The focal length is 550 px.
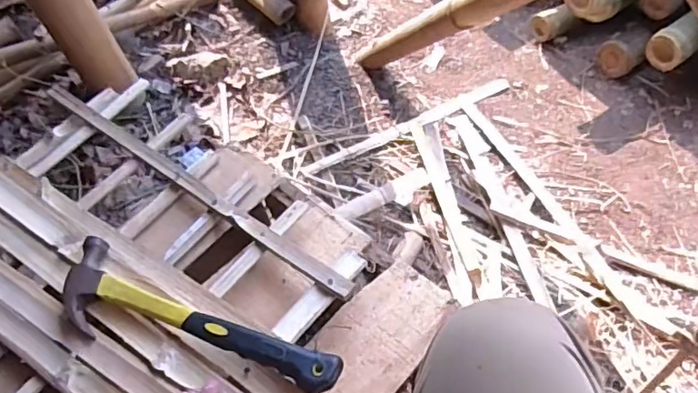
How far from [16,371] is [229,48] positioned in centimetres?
91.7

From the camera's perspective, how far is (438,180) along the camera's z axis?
1.000 metres

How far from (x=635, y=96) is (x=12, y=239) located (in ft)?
3.744

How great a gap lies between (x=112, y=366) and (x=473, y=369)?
1.009 ft

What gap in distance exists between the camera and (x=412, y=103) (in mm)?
1172

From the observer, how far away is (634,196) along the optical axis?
1.009 m

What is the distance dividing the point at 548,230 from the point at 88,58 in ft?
2.980

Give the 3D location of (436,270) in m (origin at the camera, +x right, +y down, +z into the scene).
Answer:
(0.146, 0.124, 0.924)

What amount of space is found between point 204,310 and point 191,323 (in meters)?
0.031

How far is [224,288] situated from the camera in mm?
523

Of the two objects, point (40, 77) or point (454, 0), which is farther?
point (40, 77)

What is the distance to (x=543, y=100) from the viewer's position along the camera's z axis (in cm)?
116.6

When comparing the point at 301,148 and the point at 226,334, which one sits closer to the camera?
the point at 226,334

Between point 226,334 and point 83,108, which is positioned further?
point 83,108

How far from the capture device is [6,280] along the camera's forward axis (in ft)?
1.801

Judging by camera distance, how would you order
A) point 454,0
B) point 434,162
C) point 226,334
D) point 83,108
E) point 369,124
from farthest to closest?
point 369,124 → point 434,162 → point 454,0 → point 83,108 → point 226,334

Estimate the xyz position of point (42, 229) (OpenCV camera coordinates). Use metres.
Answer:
(-0.319, 0.035, 0.578)

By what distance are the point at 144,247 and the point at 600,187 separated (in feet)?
2.692

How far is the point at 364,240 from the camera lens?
57.1cm

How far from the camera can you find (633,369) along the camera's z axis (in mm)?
809

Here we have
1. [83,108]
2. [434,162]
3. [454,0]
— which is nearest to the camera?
[83,108]

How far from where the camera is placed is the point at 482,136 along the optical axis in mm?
1088

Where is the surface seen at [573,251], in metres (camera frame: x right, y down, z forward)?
(0.373, 0.091, 0.918)
